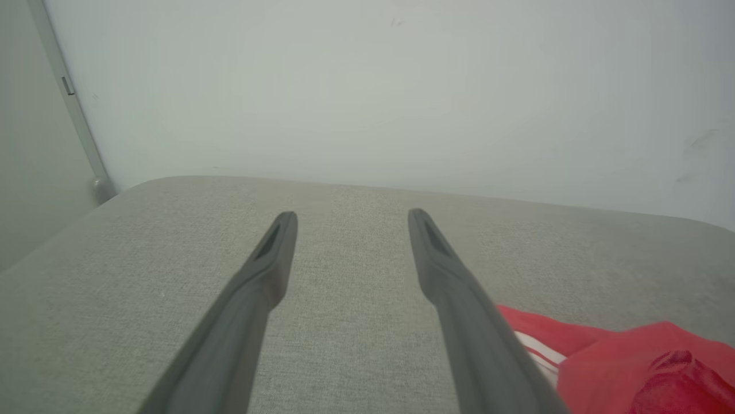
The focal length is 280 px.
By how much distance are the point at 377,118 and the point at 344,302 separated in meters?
0.427

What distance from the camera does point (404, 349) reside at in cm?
22.1

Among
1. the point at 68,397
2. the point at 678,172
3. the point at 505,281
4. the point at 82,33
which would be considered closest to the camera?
the point at 68,397

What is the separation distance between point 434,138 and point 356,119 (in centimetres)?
17.2

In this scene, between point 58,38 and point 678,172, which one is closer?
point 58,38

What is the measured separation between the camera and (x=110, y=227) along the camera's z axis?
337mm

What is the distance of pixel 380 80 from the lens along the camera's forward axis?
555 millimetres

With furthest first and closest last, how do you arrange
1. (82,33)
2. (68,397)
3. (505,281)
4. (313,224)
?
1. (82,33)
2. (313,224)
3. (505,281)
4. (68,397)

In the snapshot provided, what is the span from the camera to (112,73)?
0.561 metres

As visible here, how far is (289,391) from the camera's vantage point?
190 mm

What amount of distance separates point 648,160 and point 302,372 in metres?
0.846

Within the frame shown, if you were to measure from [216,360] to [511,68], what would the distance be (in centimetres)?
64.1

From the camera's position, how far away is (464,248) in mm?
338

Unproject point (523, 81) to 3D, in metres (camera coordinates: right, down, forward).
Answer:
(0.311, -0.229, 0.551)

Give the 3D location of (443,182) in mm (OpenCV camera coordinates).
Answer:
(180, -35, 662)

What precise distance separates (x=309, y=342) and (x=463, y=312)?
18.9 centimetres

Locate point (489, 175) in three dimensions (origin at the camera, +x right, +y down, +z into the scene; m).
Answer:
(0.286, -0.052, 0.651)

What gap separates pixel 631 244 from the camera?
37.9 centimetres

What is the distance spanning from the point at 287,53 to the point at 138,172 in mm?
481

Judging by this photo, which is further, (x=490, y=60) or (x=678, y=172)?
(x=678, y=172)

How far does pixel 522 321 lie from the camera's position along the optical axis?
0.243 meters

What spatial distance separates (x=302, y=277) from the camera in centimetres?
27.8

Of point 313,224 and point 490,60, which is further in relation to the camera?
point 490,60
